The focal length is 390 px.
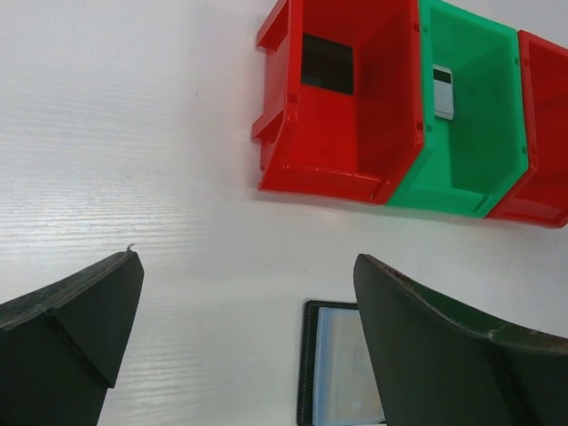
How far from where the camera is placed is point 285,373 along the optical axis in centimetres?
32.0

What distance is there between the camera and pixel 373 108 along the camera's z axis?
14.45 inches

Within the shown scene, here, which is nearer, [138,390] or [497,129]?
[138,390]

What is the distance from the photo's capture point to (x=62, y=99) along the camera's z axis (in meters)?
0.28

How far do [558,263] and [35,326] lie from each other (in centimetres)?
56.0

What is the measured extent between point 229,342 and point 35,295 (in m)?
0.23

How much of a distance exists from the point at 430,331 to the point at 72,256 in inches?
10.21

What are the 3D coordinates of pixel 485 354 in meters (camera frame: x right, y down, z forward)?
(0.032, 0.023, 0.063)

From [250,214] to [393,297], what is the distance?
0.759ft

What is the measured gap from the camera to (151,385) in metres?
0.28

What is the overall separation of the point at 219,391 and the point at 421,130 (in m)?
0.26

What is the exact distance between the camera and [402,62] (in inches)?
13.27

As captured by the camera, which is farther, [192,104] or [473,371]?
[192,104]

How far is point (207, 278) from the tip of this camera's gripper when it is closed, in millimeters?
166

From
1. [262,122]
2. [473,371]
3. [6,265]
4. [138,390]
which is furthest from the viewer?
[262,122]

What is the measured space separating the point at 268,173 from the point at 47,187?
0.533 ft

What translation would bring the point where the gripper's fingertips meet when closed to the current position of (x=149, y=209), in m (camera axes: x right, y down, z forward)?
(-0.090, -0.021, 0.145)

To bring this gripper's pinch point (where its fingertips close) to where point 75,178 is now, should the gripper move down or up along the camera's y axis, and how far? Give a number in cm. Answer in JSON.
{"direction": "up", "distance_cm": 4.4}

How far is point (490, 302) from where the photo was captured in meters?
0.43

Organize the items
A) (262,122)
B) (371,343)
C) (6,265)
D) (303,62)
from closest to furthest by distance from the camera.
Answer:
(371,343)
(6,265)
(262,122)
(303,62)

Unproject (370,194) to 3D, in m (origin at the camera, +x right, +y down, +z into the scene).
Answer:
(0.075, -0.016, 0.344)

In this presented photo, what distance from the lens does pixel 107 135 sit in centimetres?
28.9

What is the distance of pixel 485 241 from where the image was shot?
0.44 m

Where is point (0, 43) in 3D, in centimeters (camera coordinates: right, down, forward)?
(-20.8, -12.4, 26.7)

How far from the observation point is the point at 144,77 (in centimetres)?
30.8

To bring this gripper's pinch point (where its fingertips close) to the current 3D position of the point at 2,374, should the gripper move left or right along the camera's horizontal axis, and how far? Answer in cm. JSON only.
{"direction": "left", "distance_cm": 3.7}

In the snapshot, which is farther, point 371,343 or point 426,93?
point 426,93
